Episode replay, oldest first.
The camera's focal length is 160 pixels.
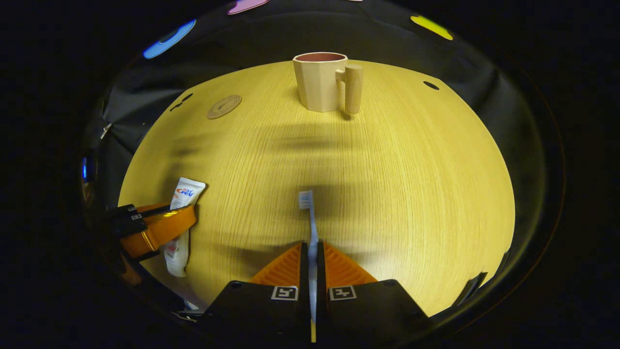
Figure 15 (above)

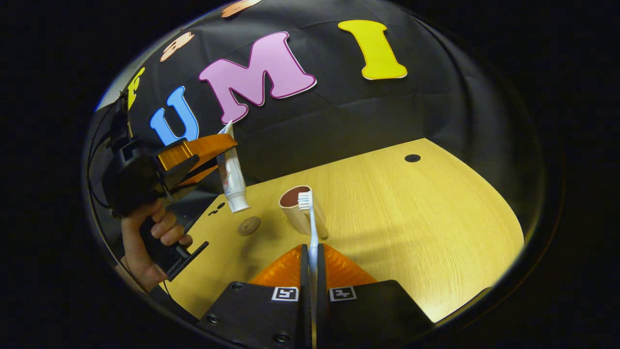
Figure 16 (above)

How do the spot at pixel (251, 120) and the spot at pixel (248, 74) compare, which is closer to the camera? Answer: The spot at pixel (248, 74).
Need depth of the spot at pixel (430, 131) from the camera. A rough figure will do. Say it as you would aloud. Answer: Four hundred forty-three millimetres.
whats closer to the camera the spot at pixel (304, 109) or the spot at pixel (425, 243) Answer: The spot at pixel (425, 243).
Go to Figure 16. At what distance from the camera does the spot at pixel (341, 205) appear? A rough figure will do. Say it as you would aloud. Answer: Three hundred fifty-eight millimetres.
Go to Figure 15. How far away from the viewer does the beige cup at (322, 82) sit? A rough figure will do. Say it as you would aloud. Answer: One hundred sixty-five millimetres.
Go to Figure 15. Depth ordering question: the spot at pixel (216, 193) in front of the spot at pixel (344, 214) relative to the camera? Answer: No.
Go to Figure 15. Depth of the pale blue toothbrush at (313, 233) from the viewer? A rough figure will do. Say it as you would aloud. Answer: One hundred thirty-seven millimetres.
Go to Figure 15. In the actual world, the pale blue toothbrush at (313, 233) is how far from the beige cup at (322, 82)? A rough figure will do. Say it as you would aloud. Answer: Two hundred four millimetres.
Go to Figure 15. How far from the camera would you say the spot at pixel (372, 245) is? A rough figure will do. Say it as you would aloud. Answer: One hundred thirty millimetres.
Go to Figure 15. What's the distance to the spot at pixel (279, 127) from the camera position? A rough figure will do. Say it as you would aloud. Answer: Two hundred seven millimetres.
